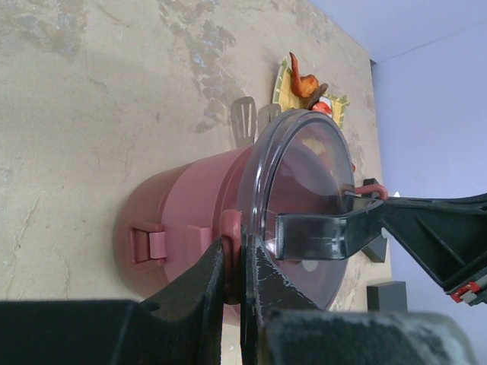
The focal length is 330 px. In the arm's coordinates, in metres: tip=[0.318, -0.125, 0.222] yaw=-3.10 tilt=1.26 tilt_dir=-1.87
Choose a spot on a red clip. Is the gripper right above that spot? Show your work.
Red clip: pixel (232, 228)
Spot straight below the gripper: (76, 255)
Gap right in the picture ≈ -0.010 m, after correcting for the viewing angle (in raw pixels, the point is right of the landing spot)
Gap up in the picture ≈ 0.003 m
Picture right, in the arm's axes = (cos(yaw), sin(yaw)) = (cos(-3.10), sin(-3.10)) = (-0.999, -0.042)
Picture up, in the arm's axes = (-sin(yaw), cos(yaw)) = (0.042, -0.999)
Move = gap right × picture right + gap up × picture up = -0.010 × (-0.999, -0.042) + 0.003 × (0.042, -0.999) = (0.010, -0.003) m
Target = tip + move = (0.318, -0.125) + (0.010, -0.003) = (0.328, -0.128) m
Distance to move = √(0.010² + (-0.003)²) = 0.010 m
Lined up (within 0.02 m)? 0.010 < 0.02, so yes
